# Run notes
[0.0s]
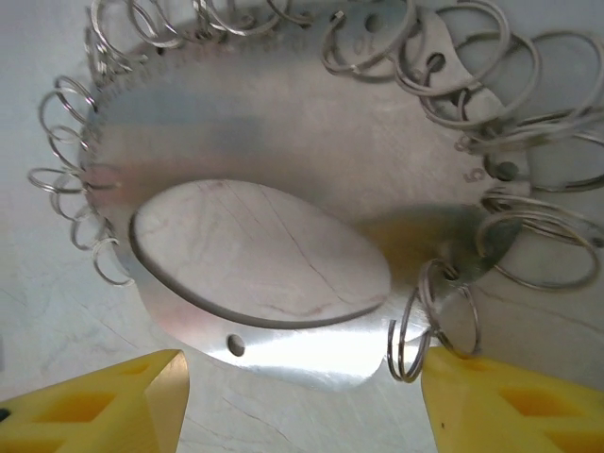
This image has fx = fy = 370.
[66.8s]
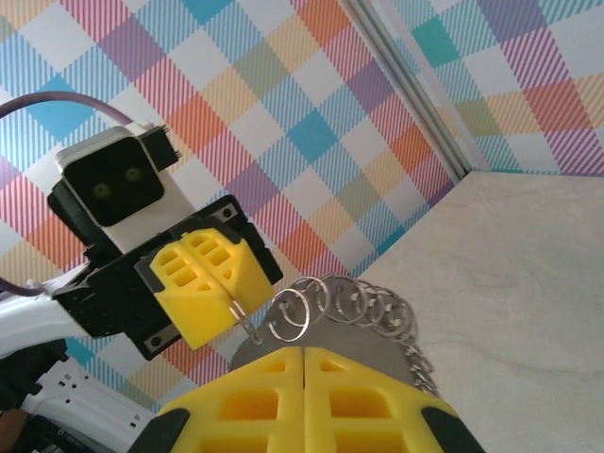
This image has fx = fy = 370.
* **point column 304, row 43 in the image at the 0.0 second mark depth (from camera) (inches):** 4.0
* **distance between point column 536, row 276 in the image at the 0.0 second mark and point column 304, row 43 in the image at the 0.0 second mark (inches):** 3.3
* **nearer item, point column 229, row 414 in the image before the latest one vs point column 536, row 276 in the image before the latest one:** point column 536, row 276 in the image before the latest one
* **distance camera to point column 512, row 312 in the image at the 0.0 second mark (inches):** 3.4
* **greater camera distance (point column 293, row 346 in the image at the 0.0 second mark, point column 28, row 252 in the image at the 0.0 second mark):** point column 28, row 252 in the image at the 0.0 second mark
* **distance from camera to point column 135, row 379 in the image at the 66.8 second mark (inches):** 31.6
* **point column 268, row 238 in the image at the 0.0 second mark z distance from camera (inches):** 4.8
